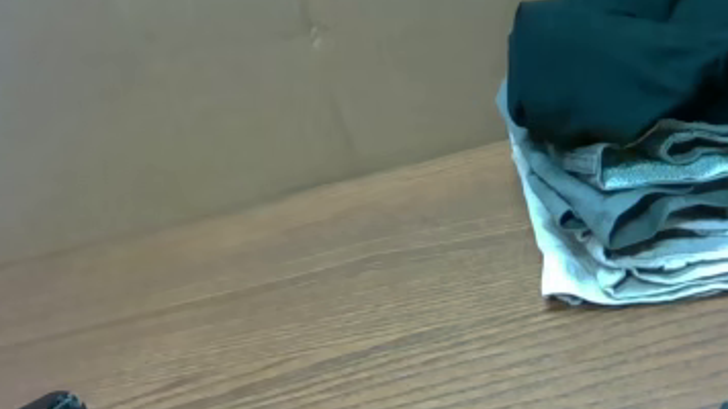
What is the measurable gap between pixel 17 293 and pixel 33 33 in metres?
0.247

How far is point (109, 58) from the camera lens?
608mm

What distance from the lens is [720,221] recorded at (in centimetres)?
35.8

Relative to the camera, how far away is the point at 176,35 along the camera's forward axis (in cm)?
59.6

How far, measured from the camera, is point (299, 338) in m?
0.448

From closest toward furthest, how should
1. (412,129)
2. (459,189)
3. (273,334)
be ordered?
(273,334) < (459,189) < (412,129)

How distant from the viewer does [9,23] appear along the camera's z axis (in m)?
0.596

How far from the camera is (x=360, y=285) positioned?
18.90 inches

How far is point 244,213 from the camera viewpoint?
65.7cm

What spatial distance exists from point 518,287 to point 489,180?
158 millimetres

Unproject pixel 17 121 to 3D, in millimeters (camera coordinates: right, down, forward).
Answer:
(-328, -79, 644)

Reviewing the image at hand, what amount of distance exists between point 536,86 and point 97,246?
1.659 feet

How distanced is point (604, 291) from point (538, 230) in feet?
0.232

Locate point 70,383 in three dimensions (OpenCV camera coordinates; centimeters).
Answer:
(-20.8, 12.7, 48.6)

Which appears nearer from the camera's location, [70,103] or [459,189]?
[459,189]

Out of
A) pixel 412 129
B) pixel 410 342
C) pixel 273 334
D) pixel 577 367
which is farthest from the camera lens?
pixel 412 129

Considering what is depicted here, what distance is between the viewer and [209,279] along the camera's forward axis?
0.562 metres

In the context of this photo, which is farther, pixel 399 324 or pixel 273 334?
pixel 273 334

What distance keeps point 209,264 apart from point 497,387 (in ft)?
1.031

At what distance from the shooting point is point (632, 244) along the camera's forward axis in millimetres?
367

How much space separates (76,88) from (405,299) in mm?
383

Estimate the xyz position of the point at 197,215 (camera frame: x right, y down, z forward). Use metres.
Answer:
(-0.168, 0.011, 0.687)

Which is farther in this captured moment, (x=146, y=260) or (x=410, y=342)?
(x=146, y=260)
